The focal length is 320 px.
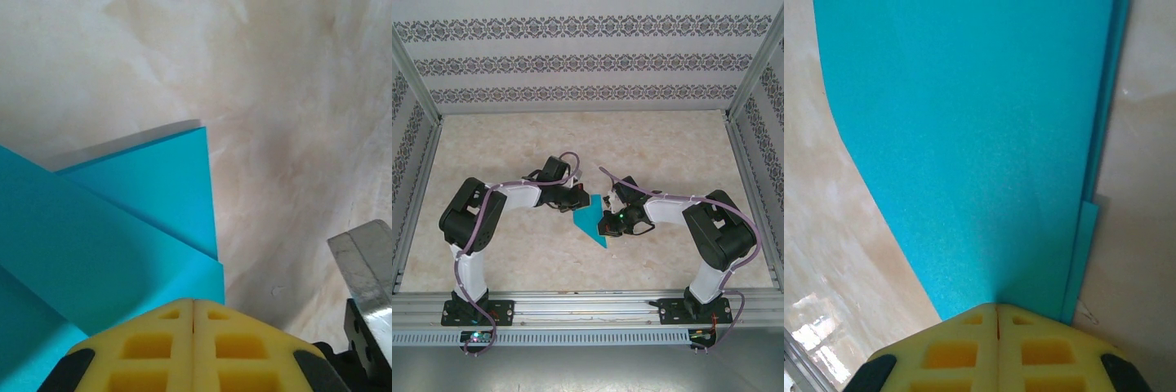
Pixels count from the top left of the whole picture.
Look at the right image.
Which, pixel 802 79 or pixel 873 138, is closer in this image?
pixel 873 138

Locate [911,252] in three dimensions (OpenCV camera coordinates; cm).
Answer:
(-2.3, 1.9, 11.0)

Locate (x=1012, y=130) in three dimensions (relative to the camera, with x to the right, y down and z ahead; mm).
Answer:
(7, -14, 67)

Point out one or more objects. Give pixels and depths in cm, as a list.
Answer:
- paper (979, 147): 7.5 cm

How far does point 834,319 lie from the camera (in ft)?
0.63

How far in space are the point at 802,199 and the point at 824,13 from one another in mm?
97

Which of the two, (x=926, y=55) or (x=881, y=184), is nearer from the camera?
(x=926, y=55)

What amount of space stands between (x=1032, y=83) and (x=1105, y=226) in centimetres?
3.2

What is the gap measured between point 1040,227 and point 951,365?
0.122 ft

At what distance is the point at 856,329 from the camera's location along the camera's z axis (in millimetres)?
175

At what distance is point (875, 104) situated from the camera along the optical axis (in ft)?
0.31

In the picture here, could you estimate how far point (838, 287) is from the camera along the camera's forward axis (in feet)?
0.57

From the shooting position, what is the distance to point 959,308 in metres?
0.10

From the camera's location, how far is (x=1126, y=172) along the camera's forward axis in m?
0.06

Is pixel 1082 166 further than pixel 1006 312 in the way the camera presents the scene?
No

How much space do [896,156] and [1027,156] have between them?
46 millimetres

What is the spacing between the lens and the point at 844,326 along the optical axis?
186 mm

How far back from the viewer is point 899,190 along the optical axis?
0.335 feet
